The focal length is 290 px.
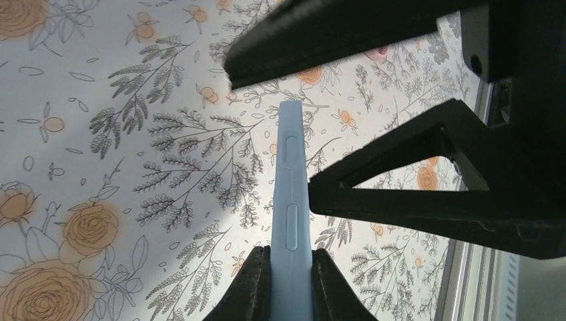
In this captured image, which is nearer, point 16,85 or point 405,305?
point 16,85

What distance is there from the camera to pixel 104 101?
186 millimetres

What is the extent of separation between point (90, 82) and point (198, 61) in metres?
0.08

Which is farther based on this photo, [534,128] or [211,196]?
[211,196]

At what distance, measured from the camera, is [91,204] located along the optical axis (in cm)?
17.1

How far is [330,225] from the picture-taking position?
10.17 inches

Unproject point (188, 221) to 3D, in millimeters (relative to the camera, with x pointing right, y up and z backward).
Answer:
(-66, -42, -198)

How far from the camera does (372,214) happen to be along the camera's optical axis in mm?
101

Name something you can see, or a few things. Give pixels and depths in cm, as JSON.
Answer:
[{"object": "light blue phone case", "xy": [292, 174], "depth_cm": 10.6}]

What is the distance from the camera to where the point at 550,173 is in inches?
3.34

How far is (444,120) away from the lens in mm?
121

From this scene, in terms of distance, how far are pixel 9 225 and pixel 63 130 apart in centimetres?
5.8

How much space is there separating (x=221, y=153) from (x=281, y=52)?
0.16 m

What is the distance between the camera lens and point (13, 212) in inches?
6.02

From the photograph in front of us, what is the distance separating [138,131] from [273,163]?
0.339 ft

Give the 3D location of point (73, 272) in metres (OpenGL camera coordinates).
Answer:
(-0.119, -0.063, -0.161)

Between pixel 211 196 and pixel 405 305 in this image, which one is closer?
pixel 211 196

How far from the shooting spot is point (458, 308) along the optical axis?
326 mm
